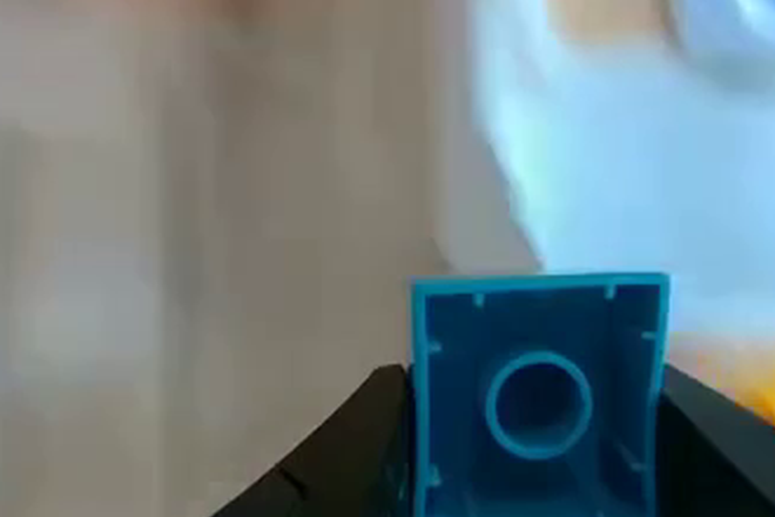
- Gripper needs to face the blue block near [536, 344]. What's the shift across and up/down?
- 0.1 inches left, 0.6 inches up
- So how far away from us is the blue block in this picture?
- about 3.8 inches
